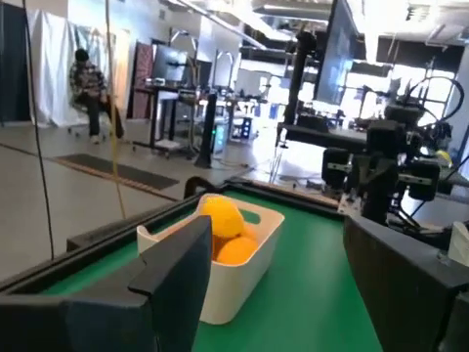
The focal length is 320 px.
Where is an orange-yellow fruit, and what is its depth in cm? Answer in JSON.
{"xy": [219, 206], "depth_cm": 44.0}
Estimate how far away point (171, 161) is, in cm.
406.2
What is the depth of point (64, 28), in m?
4.61
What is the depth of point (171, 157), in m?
4.28
